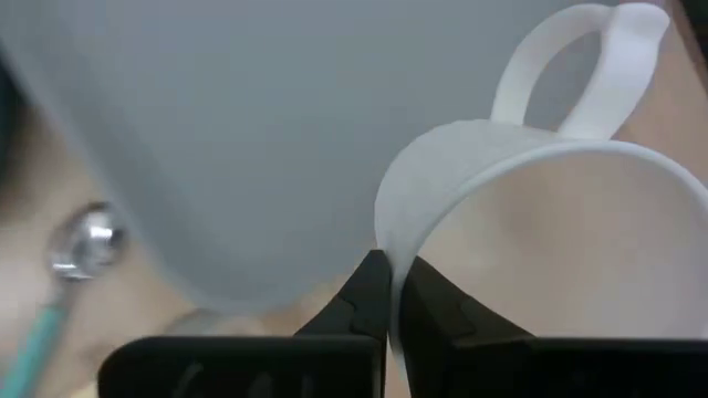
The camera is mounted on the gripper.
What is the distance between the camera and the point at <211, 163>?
24.9 cm

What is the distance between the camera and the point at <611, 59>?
9.7 cm

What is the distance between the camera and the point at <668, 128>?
25.1 cm

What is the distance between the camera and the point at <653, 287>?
11.8 cm

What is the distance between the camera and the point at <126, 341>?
26.4 cm

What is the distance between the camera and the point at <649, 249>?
11.7 cm

